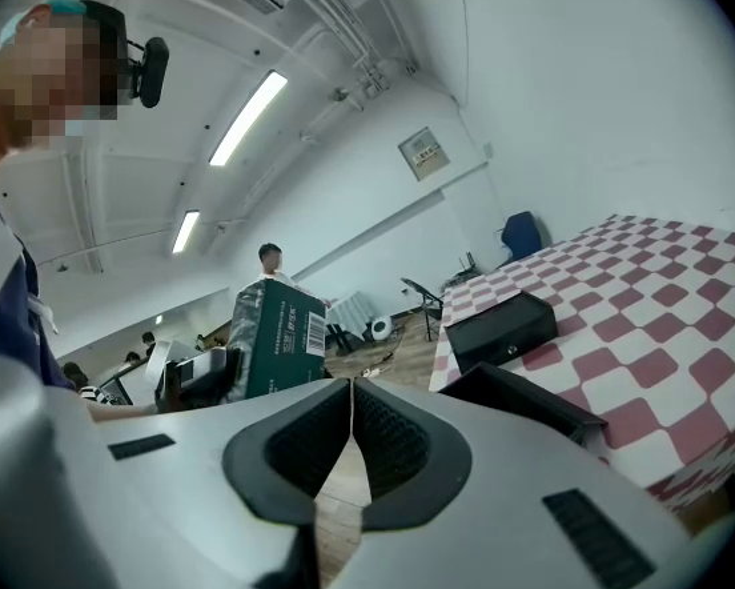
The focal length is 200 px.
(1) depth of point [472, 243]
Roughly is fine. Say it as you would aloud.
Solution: Two hundred thirty-seven centimetres
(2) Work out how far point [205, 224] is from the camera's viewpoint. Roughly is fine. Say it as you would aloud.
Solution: Three hundred eleven centimetres
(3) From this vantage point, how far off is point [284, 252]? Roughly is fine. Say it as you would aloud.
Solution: Three hundred fifty-eight centimetres
